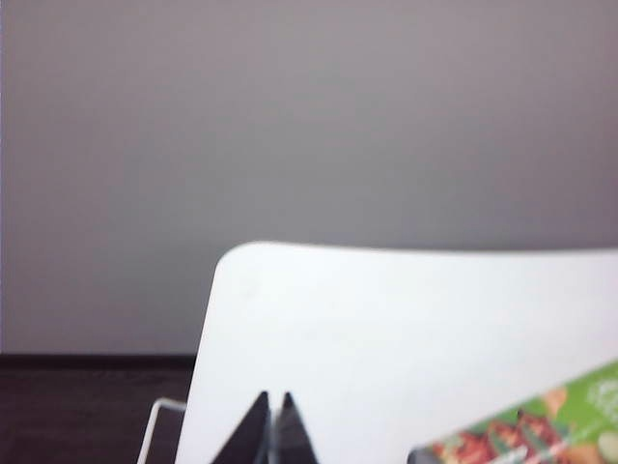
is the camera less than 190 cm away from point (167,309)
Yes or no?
Yes
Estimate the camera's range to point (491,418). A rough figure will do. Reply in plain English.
About 27 cm.
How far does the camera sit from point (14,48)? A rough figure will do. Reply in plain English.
Around 69 cm.
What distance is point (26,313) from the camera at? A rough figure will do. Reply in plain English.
104 cm from the camera.
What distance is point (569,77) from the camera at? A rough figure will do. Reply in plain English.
Roughly 74 cm from the viewpoint.
